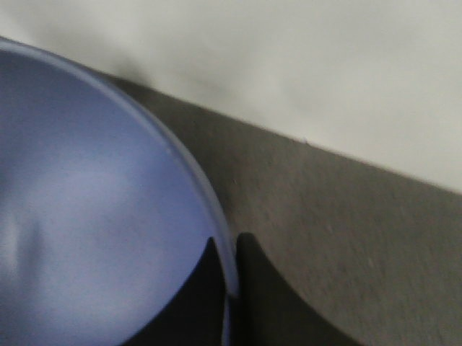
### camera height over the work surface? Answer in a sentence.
The lens's height over the work surface is 35.2 centimeters.

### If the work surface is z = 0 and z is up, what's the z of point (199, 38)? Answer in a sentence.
Measured up from the work surface, point (199, 38) is at 7.9 centimeters.

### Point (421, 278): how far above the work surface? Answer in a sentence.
Measured up from the work surface, point (421, 278) is at 0.0 centimeters.

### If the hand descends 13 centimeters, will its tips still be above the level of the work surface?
yes

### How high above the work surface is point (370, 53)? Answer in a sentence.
Measured up from the work surface, point (370, 53) is at 12.5 centimeters.

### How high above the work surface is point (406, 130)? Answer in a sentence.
Measured up from the work surface, point (406, 130) is at 3.9 centimeters.

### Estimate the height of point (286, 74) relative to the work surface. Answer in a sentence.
Point (286, 74) is 6.7 centimeters above the work surface.

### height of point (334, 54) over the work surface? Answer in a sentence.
Point (334, 54) is 11.1 centimeters above the work surface.

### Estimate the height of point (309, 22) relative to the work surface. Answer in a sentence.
Measured up from the work surface, point (309, 22) is at 13.6 centimeters.

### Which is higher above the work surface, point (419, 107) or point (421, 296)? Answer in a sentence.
The one that's higher is point (419, 107).

